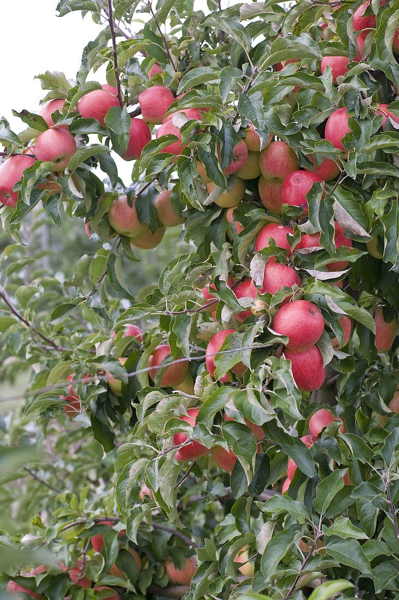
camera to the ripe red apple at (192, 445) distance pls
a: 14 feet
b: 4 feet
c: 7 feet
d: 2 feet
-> b
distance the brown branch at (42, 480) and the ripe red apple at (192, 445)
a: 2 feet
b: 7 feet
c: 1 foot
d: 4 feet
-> d
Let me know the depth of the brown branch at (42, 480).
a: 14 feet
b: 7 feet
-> b
